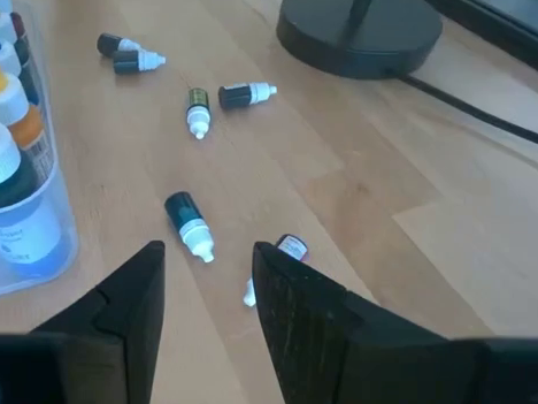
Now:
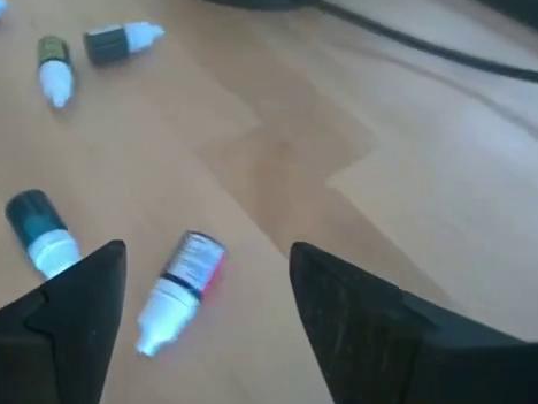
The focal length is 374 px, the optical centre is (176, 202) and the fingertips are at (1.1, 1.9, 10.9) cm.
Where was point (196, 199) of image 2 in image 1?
[290, 214]
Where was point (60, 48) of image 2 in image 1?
[204, 97]
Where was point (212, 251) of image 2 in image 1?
[300, 249]
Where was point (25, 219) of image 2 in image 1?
[179, 208]
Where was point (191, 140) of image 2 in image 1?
[290, 173]
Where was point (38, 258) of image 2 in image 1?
[185, 235]
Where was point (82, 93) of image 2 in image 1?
[214, 129]
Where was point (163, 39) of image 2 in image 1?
[276, 96]
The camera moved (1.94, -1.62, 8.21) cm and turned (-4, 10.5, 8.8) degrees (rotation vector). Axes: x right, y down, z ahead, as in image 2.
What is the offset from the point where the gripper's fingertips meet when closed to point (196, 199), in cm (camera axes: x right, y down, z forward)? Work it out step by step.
Match in image 1: (290, 214)
Lens distortion: small
Corrected for the turn = (290, 214) rotated by (4, -10.5, -8.8) degrees = (217, 176)
Shift in y = 176 - 199 = -23 px
Pixels from centre = 176 - 202 = -26 px
Depth = (focal length · move down - pixels from centre · move ahead) / shift = (374 · (-1.62) - (-26) · 8.21) / (-23) = (-605.88 - (-213.46)) / (-23) = -392.42 / (-23) = 17.1 cm
Right of the camera = (x - centre x) · depth / focal length = (196 - 176) · 17.1 / 374 = 0.9 cm
Down from the camera = (y - centre y) · depth / focal length = (199 - 202) · 17.1 / 374 = -0.1 cm
From the fingertips = (right, down, depth) - fingertips = (0.9, -0.1, 17.1) - (1.1, 1.9, 10.9) = (-0.2, -2.0, 6.2) cm
Would the fingertips close on that exact spot? no
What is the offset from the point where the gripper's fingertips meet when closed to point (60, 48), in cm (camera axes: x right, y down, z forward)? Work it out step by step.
Match in image 1: (204, 97)
Lens distortion: small
Corrected for the turn = (204, 97) rotated by (4, -10.5, -8.8) degrees = (116, 70)
Shift in x = 116 - 60 = 56 px
Pixels from centre = 116 - 176 = -60 px
Depth = (focal length · move right - pixels from centre · move ahead) / shift = (374 · 1.94 - (-60) · 8.21) / 56 = (725.56 - (-492.6)) / 56 = 1218.16 / 56 = 21.8 cm
Right of the camera = (x - centre x) · depth / focal length = (60 - 176) · 21.8 / 374 = -6.8 cm
Down from the camera = (y - centre y) · depth / focal length = (48 - 202) · 21.8 / 374 = -9.0 cm
From the fingertips = (right, down, depth) - fingertips = (-6.8, -9.0, 21.8) - (1.1, 1.9, 10.9) = (-7.9, -10.9, 10.9) cm
Would the fingertips close on that exact spot? no
